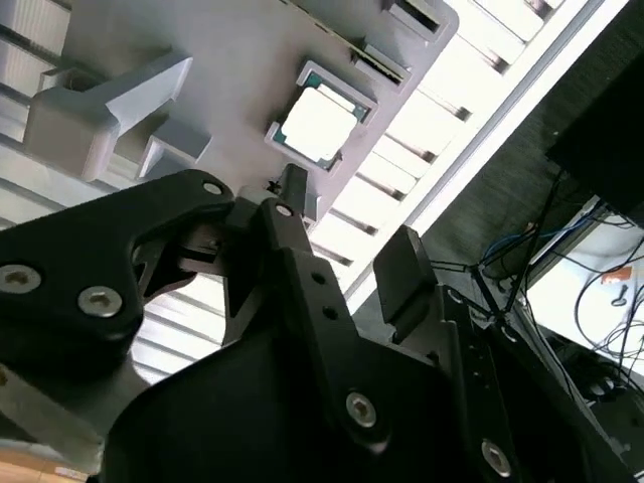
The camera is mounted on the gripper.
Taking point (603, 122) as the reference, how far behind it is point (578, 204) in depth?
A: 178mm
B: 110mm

A

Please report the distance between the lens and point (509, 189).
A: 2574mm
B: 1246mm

B

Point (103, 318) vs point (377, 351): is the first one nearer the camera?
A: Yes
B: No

A

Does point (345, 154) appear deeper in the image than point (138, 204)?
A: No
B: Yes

B

